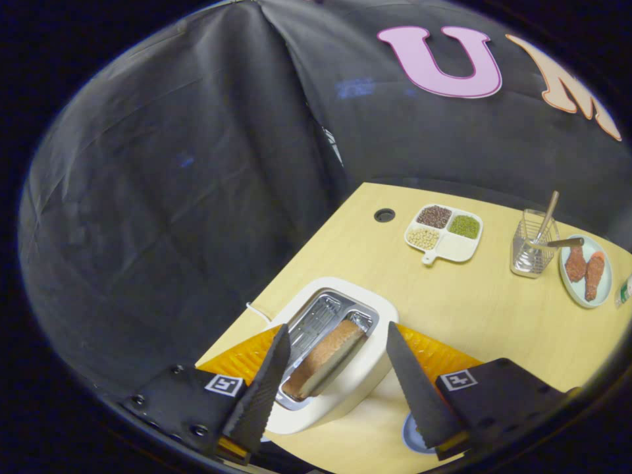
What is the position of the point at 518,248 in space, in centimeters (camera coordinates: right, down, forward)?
(36.8, 2.0, 26.6)

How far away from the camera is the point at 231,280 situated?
2.187 ft

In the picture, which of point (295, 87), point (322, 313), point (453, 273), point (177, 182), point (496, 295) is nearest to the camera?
point (322, 313)

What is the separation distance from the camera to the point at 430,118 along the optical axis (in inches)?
17.77

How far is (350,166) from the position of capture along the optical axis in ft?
2.49

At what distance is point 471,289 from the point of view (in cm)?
31.0

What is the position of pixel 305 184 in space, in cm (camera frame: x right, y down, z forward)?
(-4.1, -21.3, 73.8)

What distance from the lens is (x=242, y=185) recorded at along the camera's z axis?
1.981ft

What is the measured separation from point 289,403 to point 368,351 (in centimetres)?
9.5

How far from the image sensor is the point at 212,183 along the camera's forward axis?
54.7cm

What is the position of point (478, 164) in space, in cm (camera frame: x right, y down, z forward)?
(45.4, -24.7, 45.7)

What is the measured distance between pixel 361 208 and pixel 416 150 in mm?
276

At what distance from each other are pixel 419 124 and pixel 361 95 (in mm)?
207

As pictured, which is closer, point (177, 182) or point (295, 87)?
point (177, 182)

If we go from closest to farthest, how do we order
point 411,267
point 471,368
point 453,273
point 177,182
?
1. point 471,368
2. point 453,273
3. point 411,267
4. point 177,182

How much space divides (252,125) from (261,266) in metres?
0.53

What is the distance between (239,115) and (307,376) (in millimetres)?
697

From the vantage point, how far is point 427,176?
1.971ft

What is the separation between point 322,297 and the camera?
228 mm

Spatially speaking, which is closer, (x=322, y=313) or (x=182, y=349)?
(x=322, y=313)

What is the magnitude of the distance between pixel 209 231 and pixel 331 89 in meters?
0.64

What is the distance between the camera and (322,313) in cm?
21.3

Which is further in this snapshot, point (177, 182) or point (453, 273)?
point (177, 182)
